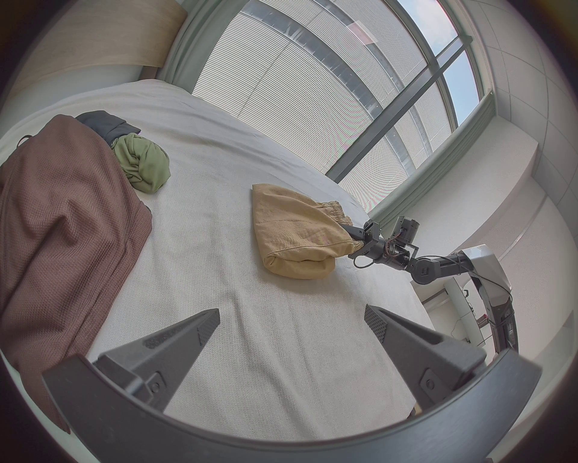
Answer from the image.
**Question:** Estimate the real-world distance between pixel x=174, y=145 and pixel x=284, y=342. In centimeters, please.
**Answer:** My estimate is 45.3 cm.

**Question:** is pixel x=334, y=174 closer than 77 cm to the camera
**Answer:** No.

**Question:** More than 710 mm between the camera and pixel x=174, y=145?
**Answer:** No.

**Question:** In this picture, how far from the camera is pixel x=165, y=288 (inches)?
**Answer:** Estimated at 5.5 in.

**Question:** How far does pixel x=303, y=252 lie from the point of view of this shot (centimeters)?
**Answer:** About 25.4 cm from the camera.

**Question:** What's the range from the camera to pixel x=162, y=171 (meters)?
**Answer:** It's about 0.196 m away.

